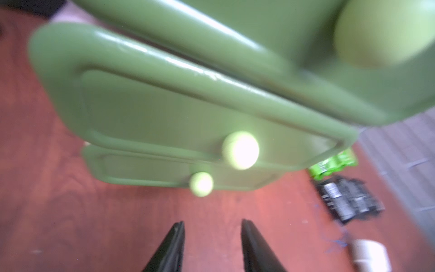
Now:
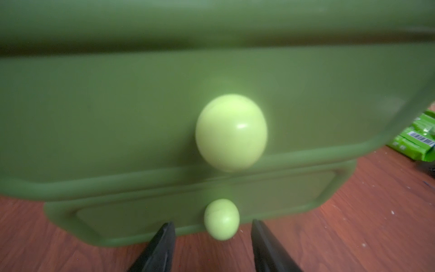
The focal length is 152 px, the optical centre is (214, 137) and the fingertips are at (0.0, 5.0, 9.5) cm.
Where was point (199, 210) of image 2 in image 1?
[186, 175]
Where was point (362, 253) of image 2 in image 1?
[266, 219]
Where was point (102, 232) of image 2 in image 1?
[110, 172]
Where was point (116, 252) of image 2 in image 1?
[109, 187]
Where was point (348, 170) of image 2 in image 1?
[279, 175]
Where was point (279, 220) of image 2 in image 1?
[229, 192]
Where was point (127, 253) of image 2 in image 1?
[119, 190]
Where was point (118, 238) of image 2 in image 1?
[120, 178]
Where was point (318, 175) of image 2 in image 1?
[262, 174]
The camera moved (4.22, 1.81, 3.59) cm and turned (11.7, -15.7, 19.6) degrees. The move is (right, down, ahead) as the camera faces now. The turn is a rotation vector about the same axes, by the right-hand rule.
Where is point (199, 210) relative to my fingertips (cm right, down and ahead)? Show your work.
Same point in image 1: (186, 175)
Lens distortion: small
With the camera's turn undone = (186, 175) rotated by (-11.7, 15.7, -19.6) degrees = (248, 210)
Parallax in x = 248 - 199 = 49 px
Pixels from centre = 248 - 214 = 34 px
Depth = (focal length * move right - pixels from centre * move ahead) / parallax = (152 * 4.22 - 34 * 3.59) / 49 = (641.44 - 122.06) / 49 = 519.38 / 49 = 10.6 cm
Right of the camera ~ -1.1 cm
Down from the camera ~ 4.7 cm
Offset = (right, down, depth) - fingertips = (-1.1, 4.7, 10.6) - (0.0, 5.0, 9.5) = (-1.1, -0.3, 1.1) cm
Between the fingers? maybe
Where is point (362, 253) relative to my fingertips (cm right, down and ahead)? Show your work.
Same point in image 1: (266, 219)
Lens distortion: small, but non-square pixels can throw off triangulation
Depth by eye ~ 12.1 cm
Right of the camera ~ 11.8 cm
Down from the camera ~ 8.6 cm
Offset = (right, down, depth) - fingertips = (11.8, 8.6, 12.1) - (0.0, 5.0, 9.5) = (11.8, 3.6, 2.6) cm
Between the fingers? no
